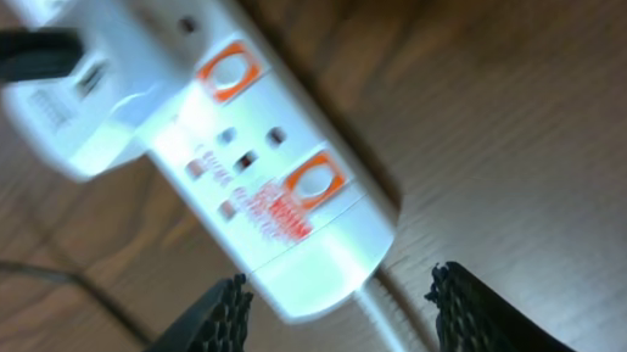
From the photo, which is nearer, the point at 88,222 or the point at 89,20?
the point at 89,20

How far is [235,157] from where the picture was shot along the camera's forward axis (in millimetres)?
157

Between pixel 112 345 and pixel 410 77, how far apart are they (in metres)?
0.25

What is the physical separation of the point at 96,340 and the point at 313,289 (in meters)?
0.18

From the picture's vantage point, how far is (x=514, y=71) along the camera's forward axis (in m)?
0.14

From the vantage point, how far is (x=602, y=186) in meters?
0.14

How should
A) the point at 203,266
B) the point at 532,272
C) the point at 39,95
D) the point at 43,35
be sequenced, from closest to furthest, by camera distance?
1. the point at 43,35
2. the point at 39,95
3. the point at 532,272
4. the point at 203,266

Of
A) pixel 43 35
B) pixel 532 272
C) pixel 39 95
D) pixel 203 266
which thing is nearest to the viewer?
pixel 43 35

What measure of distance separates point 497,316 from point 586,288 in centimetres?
11.7

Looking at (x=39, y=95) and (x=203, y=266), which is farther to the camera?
(x=203, y=266)

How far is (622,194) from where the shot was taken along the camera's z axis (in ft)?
0.46

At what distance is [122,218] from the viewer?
0.726ft

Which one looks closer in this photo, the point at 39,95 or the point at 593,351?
the point at 39,95

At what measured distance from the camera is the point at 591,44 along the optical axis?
129 millimetres

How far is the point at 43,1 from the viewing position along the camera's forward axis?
0.518 ft

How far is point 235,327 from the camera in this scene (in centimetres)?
9.7

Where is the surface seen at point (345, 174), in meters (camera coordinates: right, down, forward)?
(0.012, -0.001, 0.153)

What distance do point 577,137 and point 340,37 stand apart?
96 mm

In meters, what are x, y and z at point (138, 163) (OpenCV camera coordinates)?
(-0.090, -0.006, 0.205)

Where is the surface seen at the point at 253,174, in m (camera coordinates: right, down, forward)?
(-0.023, -0.001, 0.157)

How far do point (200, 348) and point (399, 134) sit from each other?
112 millimetres

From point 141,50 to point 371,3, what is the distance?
84mm

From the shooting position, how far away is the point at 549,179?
147 mm
